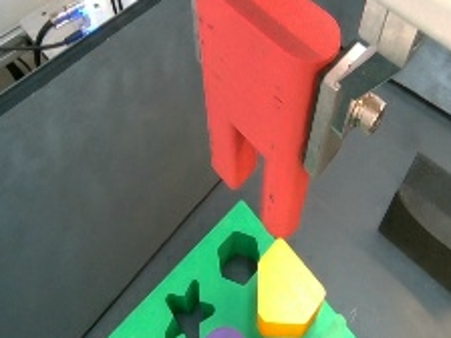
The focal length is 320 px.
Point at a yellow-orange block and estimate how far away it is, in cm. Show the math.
Location: (288, 296)
Edges: (258, 289), (323, 289)
Size in the image = 323 − 258 = 65 px
True size ≈ 6.2 cm
Depth = focal length × true size ÷ size in the image = 320 × 6.2 ÷ 65 = 30.5 cm
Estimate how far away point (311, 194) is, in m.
0.472
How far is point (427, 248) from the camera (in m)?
0.390
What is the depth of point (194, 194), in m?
0.458
